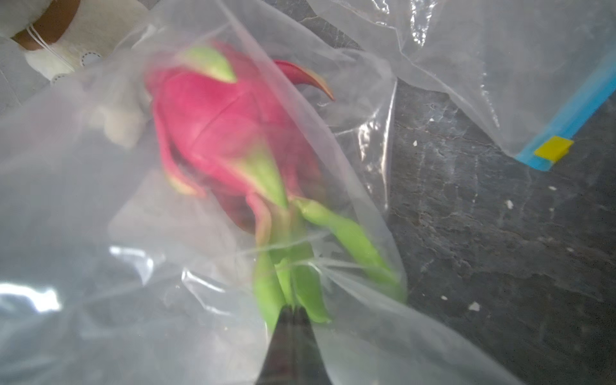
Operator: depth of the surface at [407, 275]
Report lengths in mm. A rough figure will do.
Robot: roughly 151 millimetres
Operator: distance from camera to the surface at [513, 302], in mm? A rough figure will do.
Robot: roughly 132 millimetres
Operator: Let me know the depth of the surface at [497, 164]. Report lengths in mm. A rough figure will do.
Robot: roughly 157 millimetres
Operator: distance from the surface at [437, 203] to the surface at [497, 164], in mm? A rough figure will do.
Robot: roughly 50 millimetres
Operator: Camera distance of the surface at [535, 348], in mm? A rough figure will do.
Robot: roughly 123 millimetres
